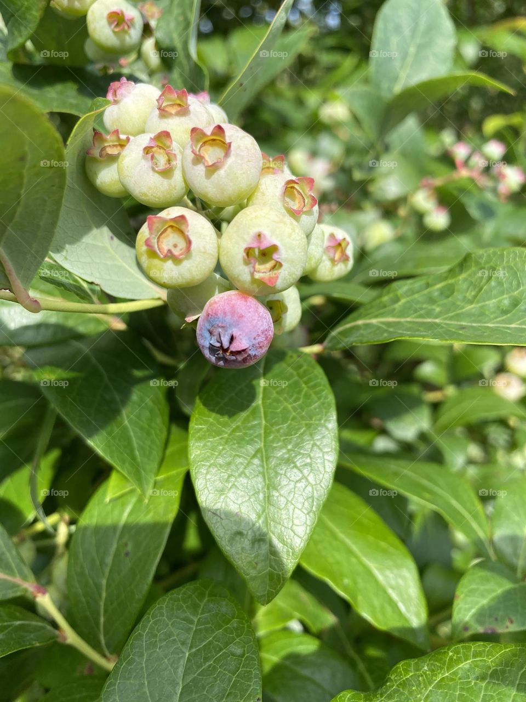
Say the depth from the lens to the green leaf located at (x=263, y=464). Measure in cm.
The depth is 14.2 centimeters.
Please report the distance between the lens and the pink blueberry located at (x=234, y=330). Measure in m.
0.127 meters, roughly.
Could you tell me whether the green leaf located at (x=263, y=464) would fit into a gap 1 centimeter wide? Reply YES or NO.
NO
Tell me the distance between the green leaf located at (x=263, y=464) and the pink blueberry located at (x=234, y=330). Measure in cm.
My estimate is 2.8 centimeters.
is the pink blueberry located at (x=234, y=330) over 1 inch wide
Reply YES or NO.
NO
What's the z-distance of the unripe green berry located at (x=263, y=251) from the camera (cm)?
The camera is 12.7 centimeters from the unripe green berry located at (x=263, y=251).
